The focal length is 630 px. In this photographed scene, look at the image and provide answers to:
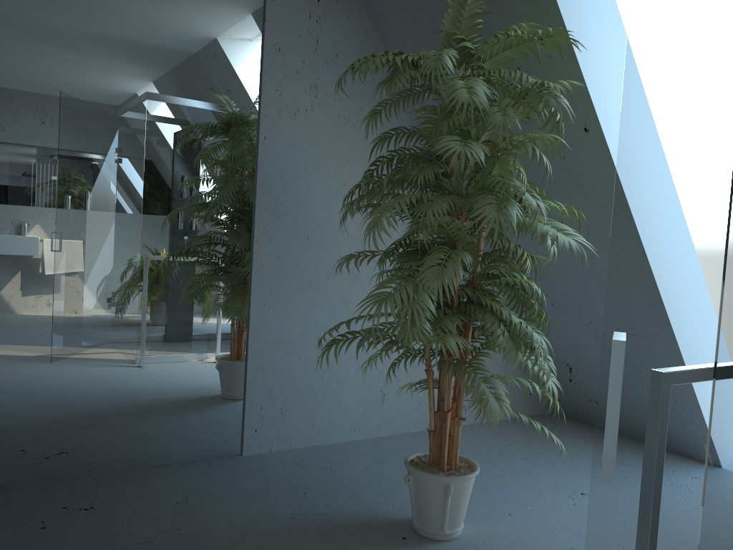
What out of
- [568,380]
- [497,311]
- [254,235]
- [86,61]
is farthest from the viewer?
[568,380]

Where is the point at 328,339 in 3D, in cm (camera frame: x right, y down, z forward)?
(-20, 33, 330)

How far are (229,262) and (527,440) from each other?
6.45ft

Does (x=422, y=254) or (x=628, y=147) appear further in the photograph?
(x=422, y=254)

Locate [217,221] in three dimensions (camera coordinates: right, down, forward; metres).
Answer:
(-0.69, -0.25, 2.95)

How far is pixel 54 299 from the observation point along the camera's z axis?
2.60 m

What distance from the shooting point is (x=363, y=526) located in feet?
7.93

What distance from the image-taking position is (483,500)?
273 cm

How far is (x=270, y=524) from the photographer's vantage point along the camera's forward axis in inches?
93.8

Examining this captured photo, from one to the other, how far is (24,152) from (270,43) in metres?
1.19

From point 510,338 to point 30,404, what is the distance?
1.93 meters

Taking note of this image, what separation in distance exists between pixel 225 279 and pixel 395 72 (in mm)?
1324

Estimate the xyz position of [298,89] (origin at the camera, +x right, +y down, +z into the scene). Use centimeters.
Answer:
(-33, -90, 310)

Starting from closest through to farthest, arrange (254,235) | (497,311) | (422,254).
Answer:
(497,311), (422,254), (254,235)

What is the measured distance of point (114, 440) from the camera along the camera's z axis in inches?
109

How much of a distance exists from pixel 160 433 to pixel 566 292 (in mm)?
2187

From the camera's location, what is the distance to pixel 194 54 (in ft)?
9.28

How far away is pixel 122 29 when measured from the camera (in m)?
2.66

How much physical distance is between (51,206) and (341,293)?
55.7 inches

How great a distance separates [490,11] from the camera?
2.69m

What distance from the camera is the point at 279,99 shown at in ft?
10.00

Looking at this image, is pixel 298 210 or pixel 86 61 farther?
pixel 298 210
